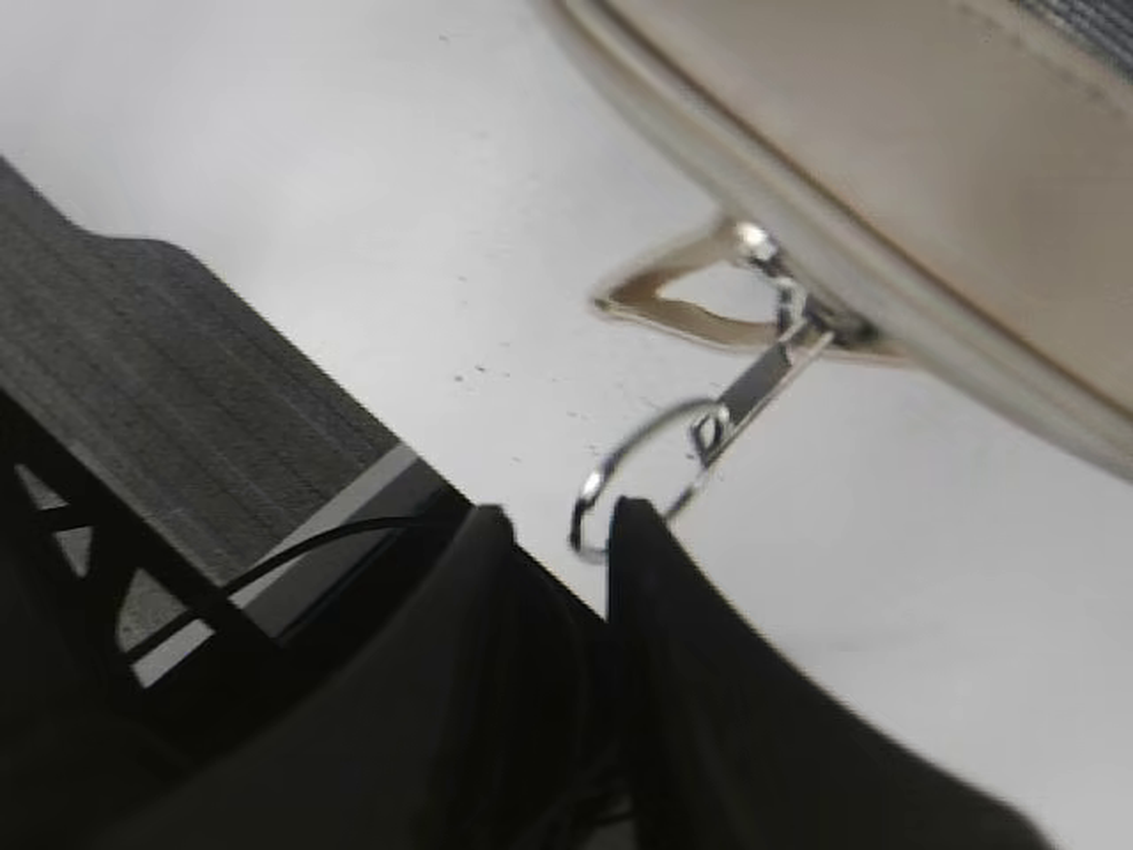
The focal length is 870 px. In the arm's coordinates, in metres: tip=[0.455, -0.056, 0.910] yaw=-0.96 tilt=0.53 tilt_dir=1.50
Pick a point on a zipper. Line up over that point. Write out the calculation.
Zipper: pixel (786, 339)
Where the gripper would land: (753, 434)
Gap right in the image ~ 0.008 m
Gap up in the image ~ 0.027 m
Image right, in the arm's axes = (cos(yaw), sin(yaw)) = (cos(-0.96), sin(-0.96)) = (0.574, -0.819)
Image up, in the arm's axes = (-sin(yaw), cos(yaw)) = (0.819, 0.574)
Move = gap right * image right + gap up * image up = 0.008 * (0.574, -0.819) + 0.027 * (0.819, 0.574) = (0.027, 0.009) m
Target = tip + move = (0.455, -0.056) + (0.027, 0.009) = (0.482, -0.047) m
Length of the move = sqrt(0.027**2 + 0.009**2) = 0.028 m
Already lined up (within 0.02 m)? 0.028 >= 0.02, so no
